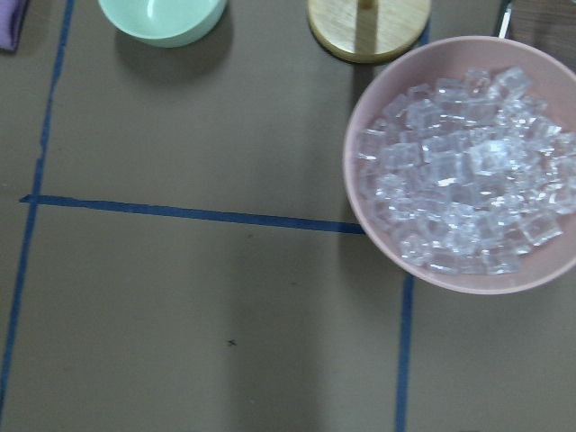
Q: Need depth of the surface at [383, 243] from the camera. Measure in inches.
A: About 12.9 inches
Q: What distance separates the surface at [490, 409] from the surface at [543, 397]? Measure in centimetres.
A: About 4.8 centimetres
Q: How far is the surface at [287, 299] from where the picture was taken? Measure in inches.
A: About 16.4 inches
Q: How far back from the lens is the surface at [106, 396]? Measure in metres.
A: About 0.420 metres
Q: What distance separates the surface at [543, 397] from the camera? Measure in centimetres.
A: About 38.0 centimetres
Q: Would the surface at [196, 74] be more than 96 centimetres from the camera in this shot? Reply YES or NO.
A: NO
